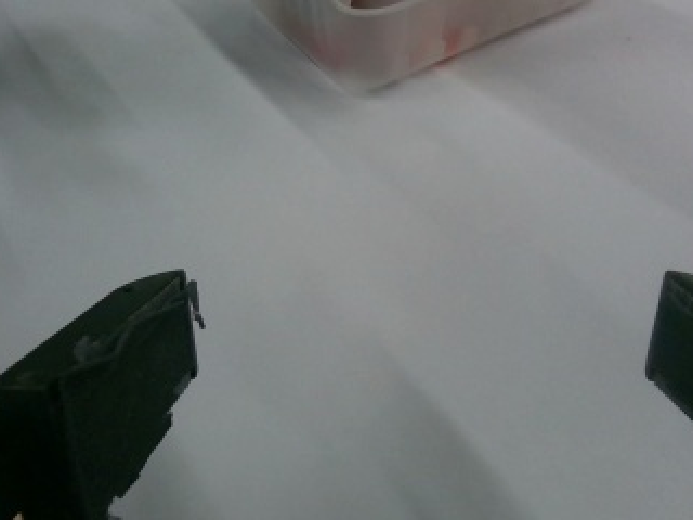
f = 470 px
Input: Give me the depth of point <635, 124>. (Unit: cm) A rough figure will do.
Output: 24 cm.
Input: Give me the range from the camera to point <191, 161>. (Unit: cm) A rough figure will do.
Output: Somewhere near 23 cm.
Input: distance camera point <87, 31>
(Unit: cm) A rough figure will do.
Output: 29 cm, roughly.
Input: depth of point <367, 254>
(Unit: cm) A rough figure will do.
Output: Close to 20 cm.
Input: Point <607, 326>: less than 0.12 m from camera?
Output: nope
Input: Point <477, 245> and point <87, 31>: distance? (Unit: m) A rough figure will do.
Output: ~0.27 m
